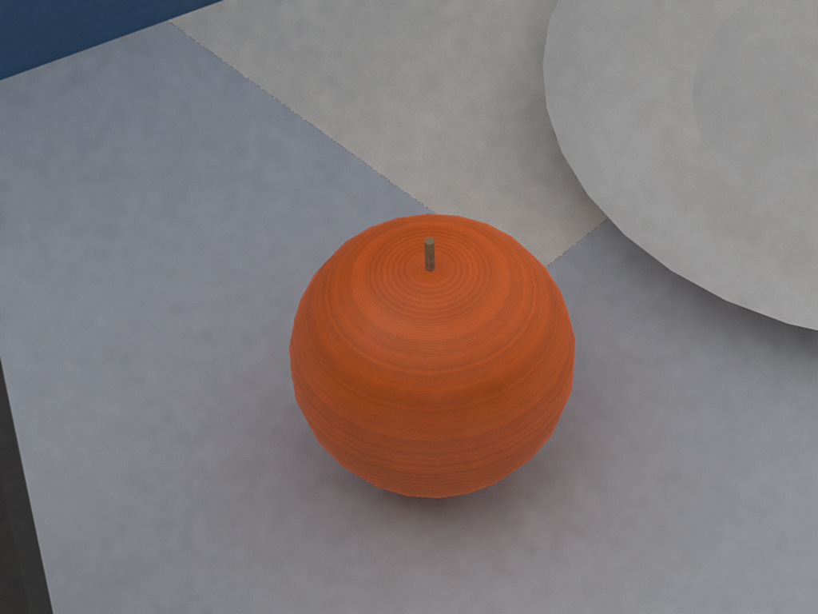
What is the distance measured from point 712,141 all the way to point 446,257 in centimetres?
14.2

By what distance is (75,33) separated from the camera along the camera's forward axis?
85.5 centimetres

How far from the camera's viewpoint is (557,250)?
804mm

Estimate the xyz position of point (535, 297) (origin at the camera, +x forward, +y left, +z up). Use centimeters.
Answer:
(71.4, -3.2, 0.2)

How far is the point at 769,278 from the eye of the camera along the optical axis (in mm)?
777

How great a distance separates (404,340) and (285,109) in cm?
16.2

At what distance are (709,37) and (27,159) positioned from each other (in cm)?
20.8

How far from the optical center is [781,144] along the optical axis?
2.701 ft

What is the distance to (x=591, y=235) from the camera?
0.807 meters

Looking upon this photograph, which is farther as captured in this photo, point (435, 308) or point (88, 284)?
point (88, 284)

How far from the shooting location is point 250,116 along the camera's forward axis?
2.761ft

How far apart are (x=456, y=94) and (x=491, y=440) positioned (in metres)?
0.168

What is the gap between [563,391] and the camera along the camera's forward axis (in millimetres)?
722

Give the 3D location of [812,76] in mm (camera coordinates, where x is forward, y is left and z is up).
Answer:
(841, -120, 69)

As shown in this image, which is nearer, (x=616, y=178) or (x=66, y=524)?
(x=66, y=524)

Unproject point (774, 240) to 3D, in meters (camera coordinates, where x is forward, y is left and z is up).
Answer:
(0.793, -0.103, 0.019)

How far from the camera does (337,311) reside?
71.0 cm

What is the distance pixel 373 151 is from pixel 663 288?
99mm

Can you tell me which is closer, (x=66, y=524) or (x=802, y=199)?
(x=66, y=524)

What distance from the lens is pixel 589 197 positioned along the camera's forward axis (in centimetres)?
81.7

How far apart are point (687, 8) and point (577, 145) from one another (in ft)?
0.243
